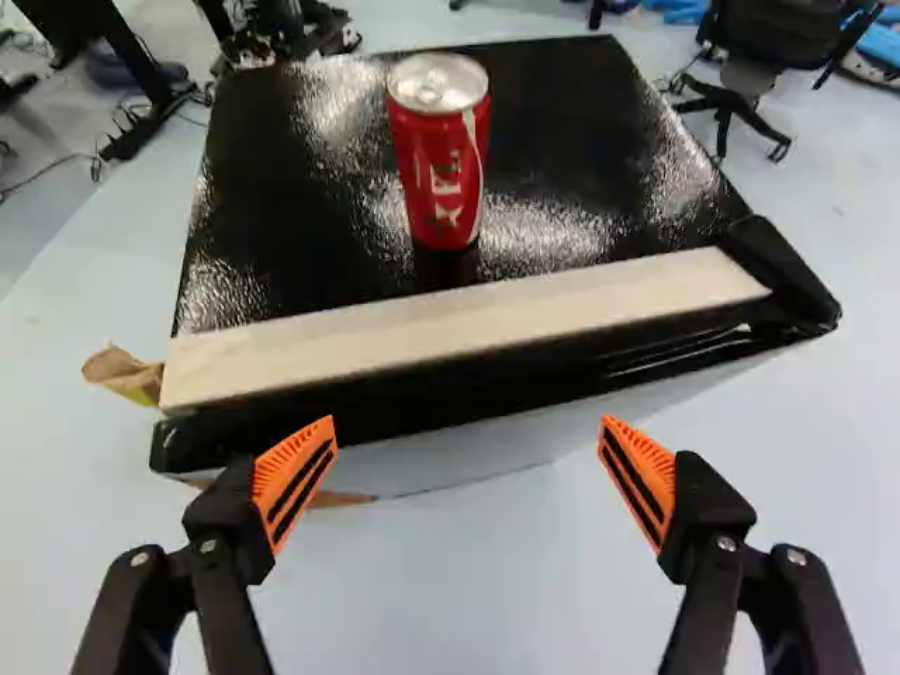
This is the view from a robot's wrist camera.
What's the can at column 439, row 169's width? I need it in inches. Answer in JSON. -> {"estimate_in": 2.2}
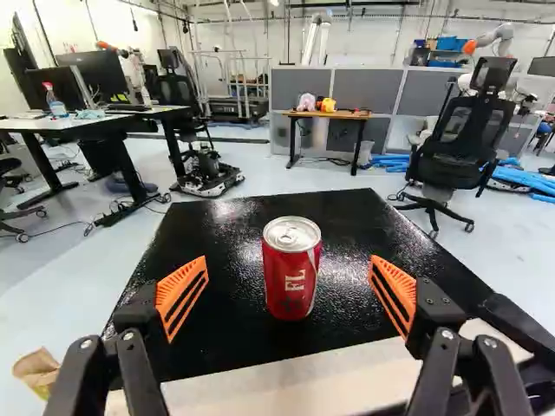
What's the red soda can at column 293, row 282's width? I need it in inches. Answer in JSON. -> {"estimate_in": 2.1}
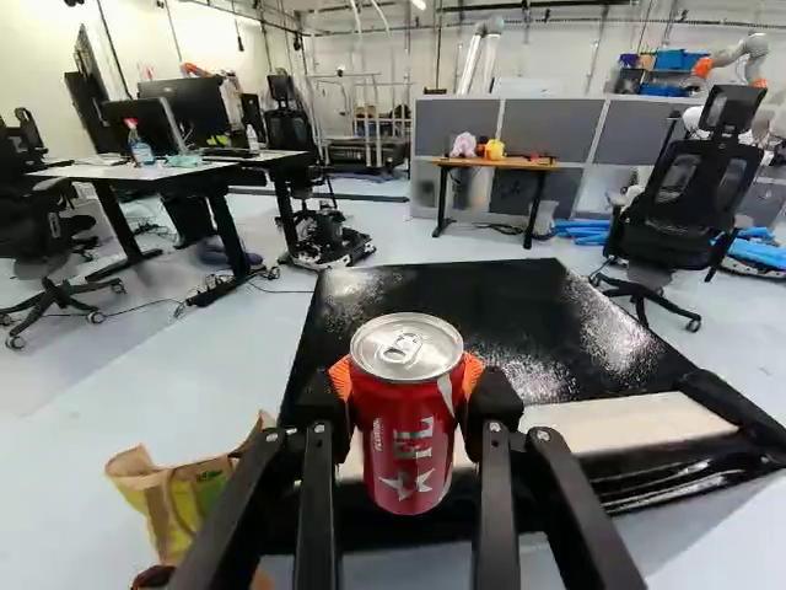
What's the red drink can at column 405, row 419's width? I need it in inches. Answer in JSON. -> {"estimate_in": 1.9}
